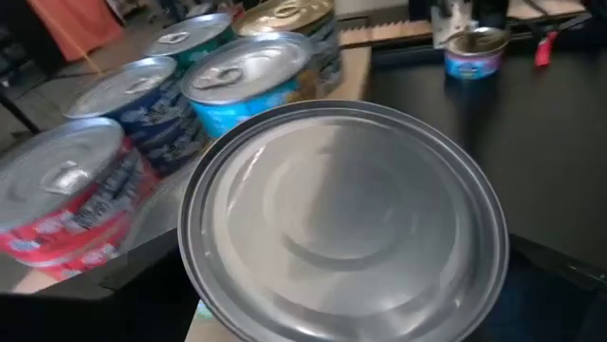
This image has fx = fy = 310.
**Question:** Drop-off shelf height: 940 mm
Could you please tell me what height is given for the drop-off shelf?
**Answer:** The drop-off shelf height is 940 mm.

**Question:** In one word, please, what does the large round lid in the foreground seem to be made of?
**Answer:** Metal

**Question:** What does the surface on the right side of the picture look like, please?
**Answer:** It is a smooth, black surface.

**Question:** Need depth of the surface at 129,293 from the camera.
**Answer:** approximately 6.1 centimeters

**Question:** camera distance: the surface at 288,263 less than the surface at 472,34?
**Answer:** yes

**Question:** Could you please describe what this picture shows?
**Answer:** A large round metal can is seen close up from above, with several colourfully labelled pull-tab cans grouped behind it and one more small can standing apart on a dark surface.

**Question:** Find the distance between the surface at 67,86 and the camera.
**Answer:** approximately 333.2 centimeters

